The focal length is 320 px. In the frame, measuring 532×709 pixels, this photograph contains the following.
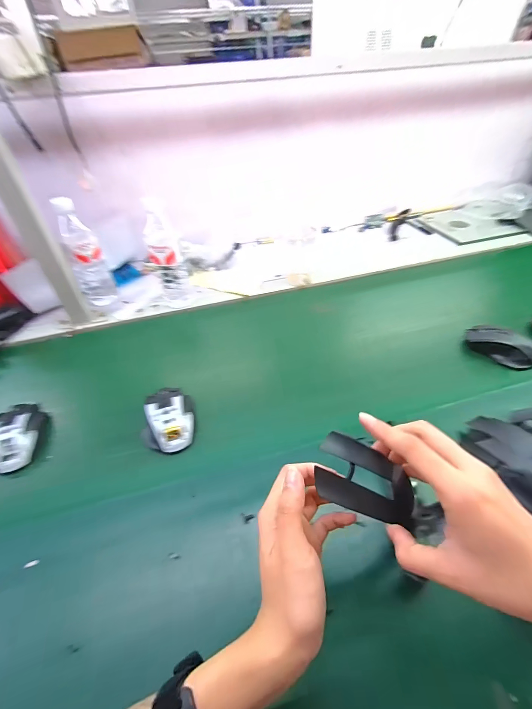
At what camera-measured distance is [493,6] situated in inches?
35.32

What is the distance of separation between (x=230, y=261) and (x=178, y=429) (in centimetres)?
52.2

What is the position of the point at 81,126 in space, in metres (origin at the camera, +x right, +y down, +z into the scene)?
(-0.378, -0.468, 0.655)

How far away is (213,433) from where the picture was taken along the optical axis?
2.867ft

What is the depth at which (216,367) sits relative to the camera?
0.896m

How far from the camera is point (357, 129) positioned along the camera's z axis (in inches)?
37.46

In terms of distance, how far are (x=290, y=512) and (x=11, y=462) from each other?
0.435 meters

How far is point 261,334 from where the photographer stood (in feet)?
3.041

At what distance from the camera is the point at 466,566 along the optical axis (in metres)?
0.201

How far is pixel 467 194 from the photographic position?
41.20 inches

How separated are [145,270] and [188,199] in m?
0.225

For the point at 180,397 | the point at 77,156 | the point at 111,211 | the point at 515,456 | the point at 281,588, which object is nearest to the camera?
the point at 281,588

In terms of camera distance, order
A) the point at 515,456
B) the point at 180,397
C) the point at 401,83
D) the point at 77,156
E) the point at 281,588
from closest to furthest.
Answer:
the point at 281,588
the point at 515,456
the point at 180,397
the point at 77,156
the point at 401,83

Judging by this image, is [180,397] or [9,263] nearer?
[180,397]

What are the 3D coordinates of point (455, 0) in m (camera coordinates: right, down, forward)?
(0.524, -0.980, 0.885)

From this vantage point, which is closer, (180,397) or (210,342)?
(180,397)

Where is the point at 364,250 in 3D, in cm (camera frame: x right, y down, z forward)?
(28.6, -30.0, 92.3)

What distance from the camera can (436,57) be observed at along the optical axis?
35.80 inches

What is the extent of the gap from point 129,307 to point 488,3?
1.282 meters

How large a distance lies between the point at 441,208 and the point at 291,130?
0.539 m

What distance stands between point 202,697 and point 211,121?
3.300 feet

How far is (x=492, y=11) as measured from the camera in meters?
0.905

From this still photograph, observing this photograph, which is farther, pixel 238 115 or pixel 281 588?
pixel 238 115
